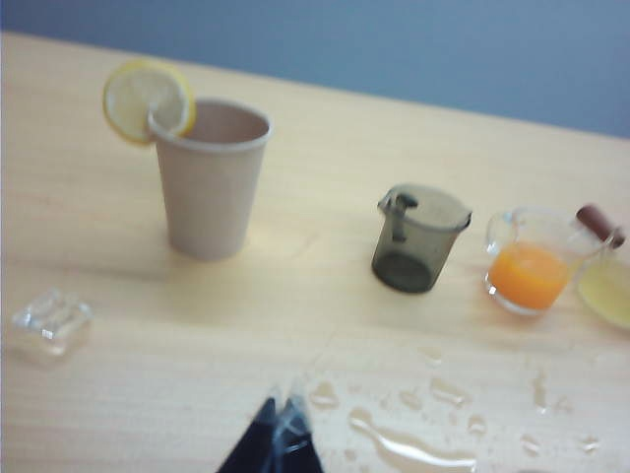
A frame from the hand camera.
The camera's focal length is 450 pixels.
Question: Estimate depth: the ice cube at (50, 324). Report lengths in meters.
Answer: 0.243 m

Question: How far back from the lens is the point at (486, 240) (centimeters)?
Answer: 39.9 cm

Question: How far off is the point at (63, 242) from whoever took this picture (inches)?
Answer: 11.6 in

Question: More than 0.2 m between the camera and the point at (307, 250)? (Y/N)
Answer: Y

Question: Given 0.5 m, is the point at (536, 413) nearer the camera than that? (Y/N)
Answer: Y

